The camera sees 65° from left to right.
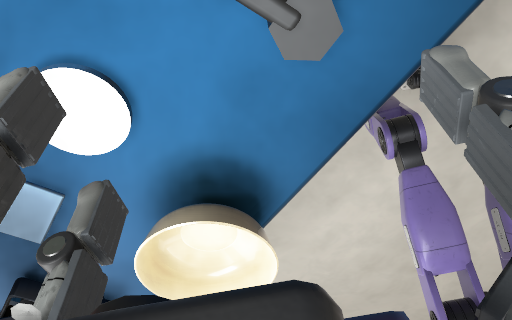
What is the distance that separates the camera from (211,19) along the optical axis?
0.31 metres

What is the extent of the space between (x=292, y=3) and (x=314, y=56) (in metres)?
0.04

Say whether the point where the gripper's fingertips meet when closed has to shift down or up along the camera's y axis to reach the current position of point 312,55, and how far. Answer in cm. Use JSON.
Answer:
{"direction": "up", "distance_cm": 6.3}

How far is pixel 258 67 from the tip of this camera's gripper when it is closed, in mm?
193

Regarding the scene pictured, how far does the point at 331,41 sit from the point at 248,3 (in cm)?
6.9

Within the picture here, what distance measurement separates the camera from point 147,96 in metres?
0.35

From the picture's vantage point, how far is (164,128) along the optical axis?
0.37 metres

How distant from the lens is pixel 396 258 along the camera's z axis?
80.04 inches

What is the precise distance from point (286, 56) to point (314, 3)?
0.04m

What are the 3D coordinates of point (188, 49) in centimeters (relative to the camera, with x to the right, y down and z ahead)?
(-5.4, -8.9, 32.4)

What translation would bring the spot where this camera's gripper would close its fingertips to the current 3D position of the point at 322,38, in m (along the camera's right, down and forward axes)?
(0.053, -0.073, 0.149)

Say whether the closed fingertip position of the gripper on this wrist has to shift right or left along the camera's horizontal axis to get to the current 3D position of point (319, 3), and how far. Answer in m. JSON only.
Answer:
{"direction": "right", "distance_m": 0.048}

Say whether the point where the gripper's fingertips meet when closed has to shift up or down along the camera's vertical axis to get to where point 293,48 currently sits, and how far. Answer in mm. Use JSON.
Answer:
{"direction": "up", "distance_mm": 67}

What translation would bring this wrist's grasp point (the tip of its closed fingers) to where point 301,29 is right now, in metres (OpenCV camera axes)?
(0.037, -0.078, 0.144)

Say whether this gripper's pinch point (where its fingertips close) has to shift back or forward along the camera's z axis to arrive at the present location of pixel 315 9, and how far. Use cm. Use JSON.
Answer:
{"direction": "forward", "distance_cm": 13.5}

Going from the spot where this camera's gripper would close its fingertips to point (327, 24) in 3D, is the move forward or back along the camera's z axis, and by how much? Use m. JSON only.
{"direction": "forward", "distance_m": 0.142}

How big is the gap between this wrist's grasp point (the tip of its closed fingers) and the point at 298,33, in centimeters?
16.8

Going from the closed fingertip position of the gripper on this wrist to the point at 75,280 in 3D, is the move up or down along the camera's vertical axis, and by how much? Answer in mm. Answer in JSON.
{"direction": "down", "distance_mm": 58}

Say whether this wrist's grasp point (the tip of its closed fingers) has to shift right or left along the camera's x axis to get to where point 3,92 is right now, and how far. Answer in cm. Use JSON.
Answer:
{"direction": "left", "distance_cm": 7.3}

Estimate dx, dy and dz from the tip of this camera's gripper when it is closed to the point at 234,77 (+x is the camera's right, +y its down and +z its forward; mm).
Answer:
(-15, -52, 189)
